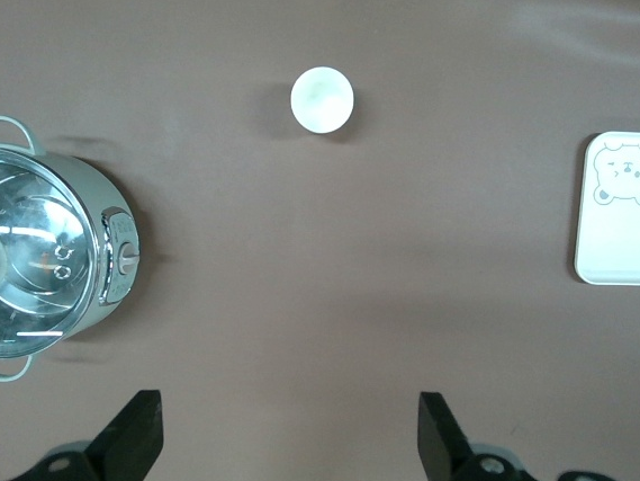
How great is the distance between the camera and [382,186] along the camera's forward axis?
0.63 meters

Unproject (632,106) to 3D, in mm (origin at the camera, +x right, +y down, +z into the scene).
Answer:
(449, -192, 628)

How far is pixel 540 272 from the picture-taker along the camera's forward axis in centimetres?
64.7

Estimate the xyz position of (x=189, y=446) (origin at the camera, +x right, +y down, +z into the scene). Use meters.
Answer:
(-0.199, 0.314, 0.653)

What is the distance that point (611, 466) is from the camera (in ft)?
2.23

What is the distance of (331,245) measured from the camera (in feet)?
2.07

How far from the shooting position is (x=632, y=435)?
2.222ft

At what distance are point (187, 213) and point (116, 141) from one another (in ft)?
0.46

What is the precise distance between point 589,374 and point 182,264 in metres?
0.64

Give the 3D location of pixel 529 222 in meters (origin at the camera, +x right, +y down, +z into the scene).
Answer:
(0.307, -0.026, 0.639)

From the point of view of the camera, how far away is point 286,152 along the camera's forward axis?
2.024ft

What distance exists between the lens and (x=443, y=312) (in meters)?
0.65

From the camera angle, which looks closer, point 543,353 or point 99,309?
point 99,309

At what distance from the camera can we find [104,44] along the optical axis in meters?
0.59

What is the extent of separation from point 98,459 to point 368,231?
0.54 metres

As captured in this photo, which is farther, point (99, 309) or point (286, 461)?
point (286, 461)

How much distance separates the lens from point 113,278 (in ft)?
1.71

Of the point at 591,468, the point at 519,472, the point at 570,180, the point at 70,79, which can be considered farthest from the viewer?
the point at 591,468

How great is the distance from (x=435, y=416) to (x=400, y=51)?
22.82 inches

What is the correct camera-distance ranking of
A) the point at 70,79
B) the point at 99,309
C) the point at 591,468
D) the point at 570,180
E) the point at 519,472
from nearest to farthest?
the point at 519,472
the point at 99,309
the point at 70,79
the point at 570,180
the point at 591,468

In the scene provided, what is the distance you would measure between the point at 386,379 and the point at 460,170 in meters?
0.33

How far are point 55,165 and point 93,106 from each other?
14.1 cm

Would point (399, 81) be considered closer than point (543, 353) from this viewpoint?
Yes
